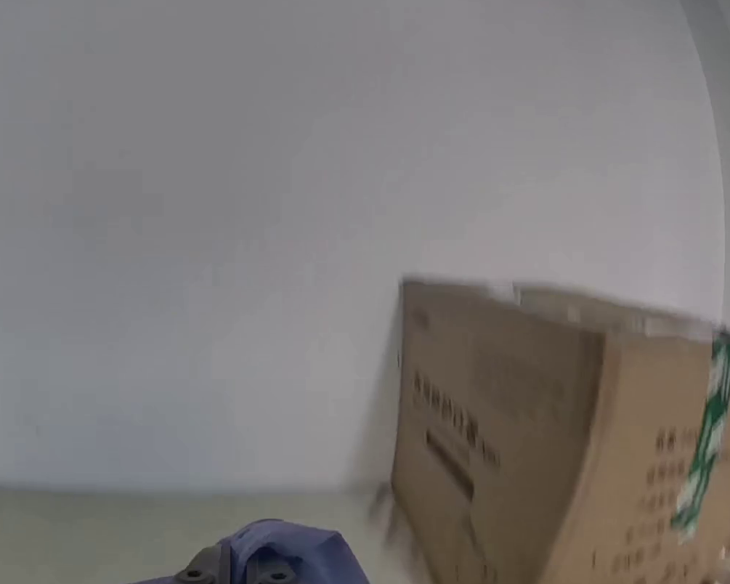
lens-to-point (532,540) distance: 433 mm
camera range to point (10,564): 443 mm
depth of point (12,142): 701 mm
